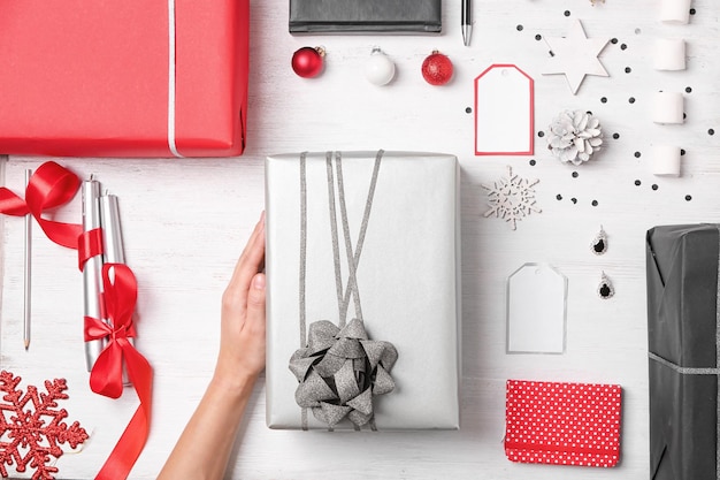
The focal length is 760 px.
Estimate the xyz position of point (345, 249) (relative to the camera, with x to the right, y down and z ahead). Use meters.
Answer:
(-0.02, 0.01, 0.98)

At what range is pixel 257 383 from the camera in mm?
1125

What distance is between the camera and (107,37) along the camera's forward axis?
1.03 metres

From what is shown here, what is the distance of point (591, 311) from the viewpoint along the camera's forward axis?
1106 millimetres

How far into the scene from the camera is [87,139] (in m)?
1.04

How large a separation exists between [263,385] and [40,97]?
0.51m

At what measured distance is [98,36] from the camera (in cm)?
103

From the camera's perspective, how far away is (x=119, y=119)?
1033mm

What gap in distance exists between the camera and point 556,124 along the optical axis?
1072mm

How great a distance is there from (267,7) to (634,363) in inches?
29.5

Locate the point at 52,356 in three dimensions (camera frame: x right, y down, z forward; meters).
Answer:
(-0.47, 0.18, 1.15)

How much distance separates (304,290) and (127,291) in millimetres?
288

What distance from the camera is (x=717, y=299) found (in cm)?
90

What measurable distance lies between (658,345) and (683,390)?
126mm

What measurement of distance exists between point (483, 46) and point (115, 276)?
2.07ft

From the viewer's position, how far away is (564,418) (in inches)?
43.1

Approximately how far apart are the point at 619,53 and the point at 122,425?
92cm

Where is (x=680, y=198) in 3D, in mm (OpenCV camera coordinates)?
(464, -60, 1097)
